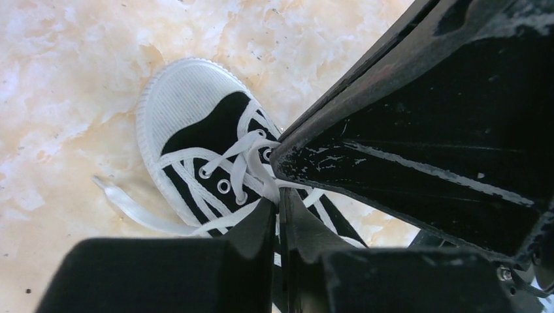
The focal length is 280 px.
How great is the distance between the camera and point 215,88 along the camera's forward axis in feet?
0.632

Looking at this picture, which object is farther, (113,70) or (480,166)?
(113,70)

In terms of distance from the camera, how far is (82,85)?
0.211 meters

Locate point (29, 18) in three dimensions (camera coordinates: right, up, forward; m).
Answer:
(-0.188, 0.103, 0.208)

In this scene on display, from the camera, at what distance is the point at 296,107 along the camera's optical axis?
10.02 inches

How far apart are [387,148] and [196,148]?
13.3cm

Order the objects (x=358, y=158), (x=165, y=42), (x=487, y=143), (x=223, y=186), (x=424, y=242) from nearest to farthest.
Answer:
(x=487, y=143) → (x=358, y=158) → (x=223, y=186) → (x=165, y=42) → (x=424, y=242)

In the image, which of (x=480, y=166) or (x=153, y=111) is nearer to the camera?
(x=480, y=166)

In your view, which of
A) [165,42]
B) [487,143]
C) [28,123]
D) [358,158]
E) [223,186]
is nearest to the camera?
[487,143]

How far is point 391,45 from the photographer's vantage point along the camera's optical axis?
73mm

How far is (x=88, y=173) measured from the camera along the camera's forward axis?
0.203m

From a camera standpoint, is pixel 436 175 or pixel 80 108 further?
pixel 80 108

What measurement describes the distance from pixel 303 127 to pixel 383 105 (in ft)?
0.098

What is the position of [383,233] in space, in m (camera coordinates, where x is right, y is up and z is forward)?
(0.094, -0.071, 0.260)

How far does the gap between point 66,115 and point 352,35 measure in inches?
10.19

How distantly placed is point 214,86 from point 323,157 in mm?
124

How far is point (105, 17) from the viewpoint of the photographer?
222 millimetres

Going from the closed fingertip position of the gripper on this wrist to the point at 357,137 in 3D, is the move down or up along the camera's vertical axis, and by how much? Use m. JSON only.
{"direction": "up", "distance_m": 0.025}

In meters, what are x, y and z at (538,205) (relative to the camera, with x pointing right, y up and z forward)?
(0.057, -0.011, 0.062)

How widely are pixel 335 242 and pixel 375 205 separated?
24 millimetres

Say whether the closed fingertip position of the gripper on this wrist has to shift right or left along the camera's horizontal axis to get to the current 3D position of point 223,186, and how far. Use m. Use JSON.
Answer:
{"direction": "left", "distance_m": 0.036}

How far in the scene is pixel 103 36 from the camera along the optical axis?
0.220 m

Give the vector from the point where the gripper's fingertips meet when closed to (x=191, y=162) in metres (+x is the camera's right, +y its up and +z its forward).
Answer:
(-0.058, 0.016, 0.031)

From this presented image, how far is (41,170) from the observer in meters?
0.196

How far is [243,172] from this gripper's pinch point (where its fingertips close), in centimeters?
3.6

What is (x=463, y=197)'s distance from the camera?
84 millimetres
